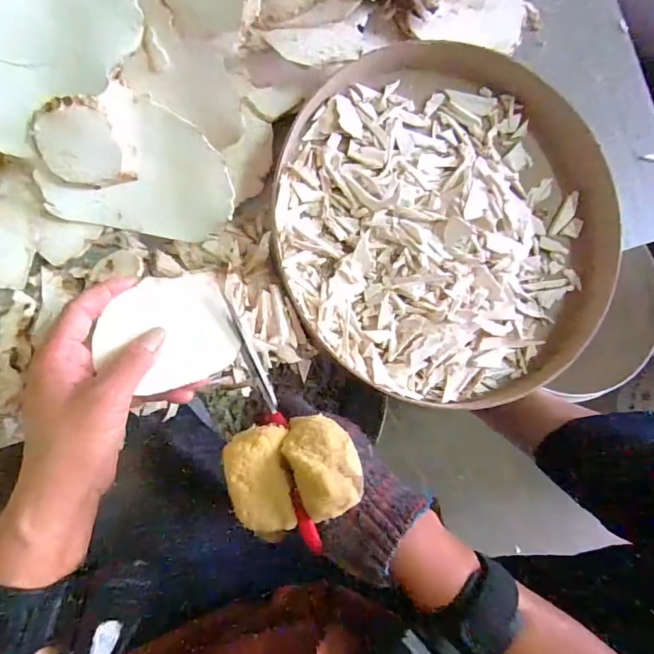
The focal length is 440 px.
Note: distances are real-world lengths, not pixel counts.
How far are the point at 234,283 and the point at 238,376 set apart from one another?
0.08 m

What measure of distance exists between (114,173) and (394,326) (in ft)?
0.80

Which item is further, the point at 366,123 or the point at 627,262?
the point at 627,262

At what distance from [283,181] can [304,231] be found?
45 millimetres

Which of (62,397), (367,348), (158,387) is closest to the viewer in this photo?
(62,397)

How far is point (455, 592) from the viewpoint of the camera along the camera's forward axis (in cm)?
25.8

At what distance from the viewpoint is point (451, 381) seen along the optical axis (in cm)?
37.9

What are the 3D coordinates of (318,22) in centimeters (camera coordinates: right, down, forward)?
(-0.7, -24.5, 35.1)

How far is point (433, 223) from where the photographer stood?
0.37 metres

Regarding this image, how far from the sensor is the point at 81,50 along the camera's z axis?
0.964ft

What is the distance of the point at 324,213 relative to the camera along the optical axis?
36.9 cm

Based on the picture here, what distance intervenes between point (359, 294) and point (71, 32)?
27.4 cm

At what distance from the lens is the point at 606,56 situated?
451 millimetres

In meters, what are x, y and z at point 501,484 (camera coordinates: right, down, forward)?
(0.364, 0.329, 0.910)

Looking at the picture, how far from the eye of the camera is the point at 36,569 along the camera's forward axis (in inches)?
8.97

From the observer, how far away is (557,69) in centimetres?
44.4

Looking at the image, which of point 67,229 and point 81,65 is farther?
point 67,229

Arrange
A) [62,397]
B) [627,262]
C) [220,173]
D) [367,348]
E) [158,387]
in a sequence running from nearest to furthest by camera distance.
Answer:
[62,397]
[158,387]
[220,173]
[367,348]
[627,262]

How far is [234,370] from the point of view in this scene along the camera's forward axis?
1.152 feet

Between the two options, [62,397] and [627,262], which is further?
[627,262]

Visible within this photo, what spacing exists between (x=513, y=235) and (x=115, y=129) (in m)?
0.33

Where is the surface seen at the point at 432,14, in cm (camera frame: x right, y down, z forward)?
(8.9, -26.3, 36.8)

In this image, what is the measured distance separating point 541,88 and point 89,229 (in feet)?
1.34
